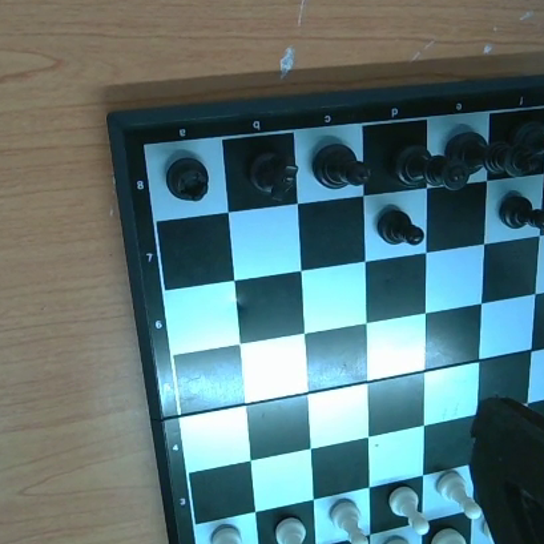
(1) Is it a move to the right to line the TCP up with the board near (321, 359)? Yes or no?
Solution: yes
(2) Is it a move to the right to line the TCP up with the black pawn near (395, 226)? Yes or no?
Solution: yes
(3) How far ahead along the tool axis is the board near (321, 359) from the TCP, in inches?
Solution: 5 in
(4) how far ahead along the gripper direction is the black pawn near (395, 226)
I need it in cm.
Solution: 15 cm
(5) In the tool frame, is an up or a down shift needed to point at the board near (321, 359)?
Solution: down
